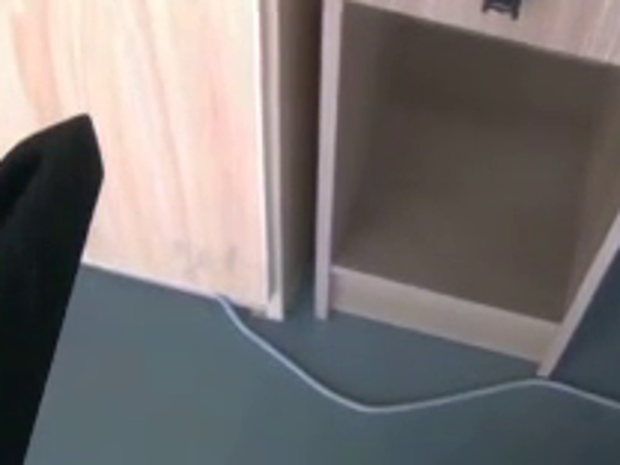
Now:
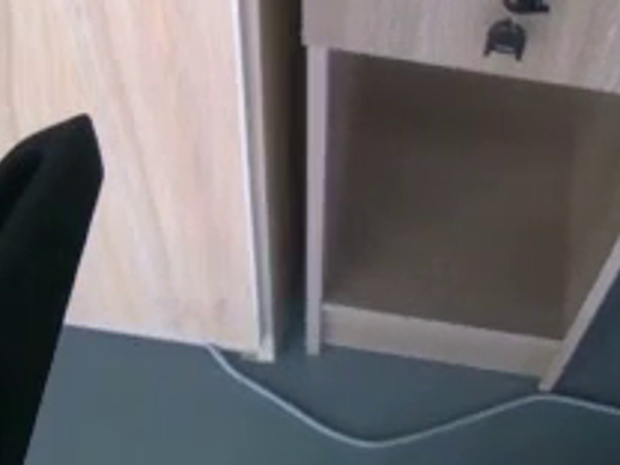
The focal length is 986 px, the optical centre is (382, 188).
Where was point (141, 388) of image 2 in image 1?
[153, 333]
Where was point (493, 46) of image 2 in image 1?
[490, 3]
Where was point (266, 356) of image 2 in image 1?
[275, 314]
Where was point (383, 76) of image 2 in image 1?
[408, 45]
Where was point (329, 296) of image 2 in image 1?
[337, 259]
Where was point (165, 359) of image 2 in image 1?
[179, 308]
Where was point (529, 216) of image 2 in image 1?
[542, 202]
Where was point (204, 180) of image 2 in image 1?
[220, 123]
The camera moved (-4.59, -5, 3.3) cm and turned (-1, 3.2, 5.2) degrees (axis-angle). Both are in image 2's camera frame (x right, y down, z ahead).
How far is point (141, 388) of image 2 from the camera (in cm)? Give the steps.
Same point in image 1: (153, 333)
Lens distortion: small
Corrected for the turn = (153, 333) rotated by (1, -3.2, -5.2) degrees = (108, 340)
Disparity in y = 340 - 388 = -48 px
Pixels from centre = 340 - 188 = 152 px
Depth = (focal length * move down - pixels from centre * move ahead) / disparity = (986 * (-5) - 152 * 3.3) / (-48) = (-4930 - 501.6) / (-48) = -5431.6 / (-48) = 113.2 cm
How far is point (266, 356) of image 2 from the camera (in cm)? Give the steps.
Same point in image 1: (275, 314)
Lens distortion: small
Corrected for the turn = (275, 314) rotated by (1, -3.2, -5.2) degrees = (230, 309)
Disparity in y = 309 - 356 = -47 px
Pixels from centre = 309 - 188 = 121 px
Depth = (focal length * move down - pixels from centre * move ahead) / disparity = (986 * (-5) - 121 * 3.3) / (-47) = (-4930 - 399.3) / (-47) = -5329.3 / (-47) = 113.4 cm
